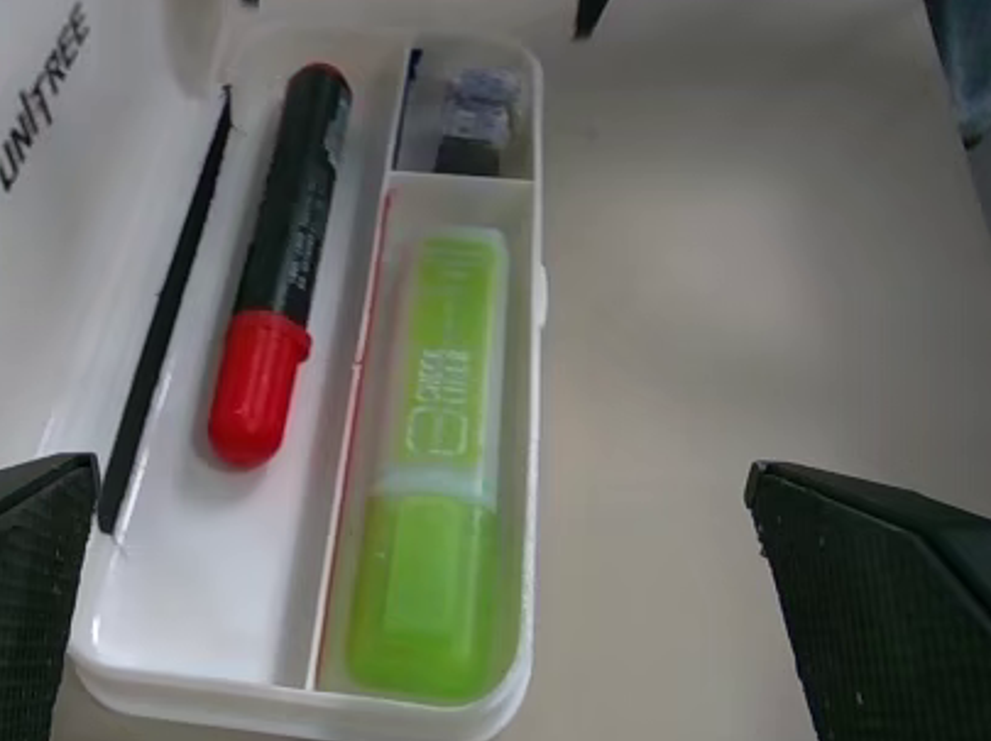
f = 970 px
Horizontally in the image, is the lime-green marker at pixel (422, 615) on the left or the right of the red marker at pixel (263, 343)?
Answer:
right
Is the lime-green marker at pixel (422, 615) wider than a width of 0.04 m? (Y/N)
Answer:
N
Would you say the red marker at pixel (263, 343) is wider than 0.03 m? (Y/N)
Answer:
N
Looking at the frame, which way is the red marker at pixel (263, 343) from the lime-green marker at pixel (422, 615), up or down?
Answer:
up
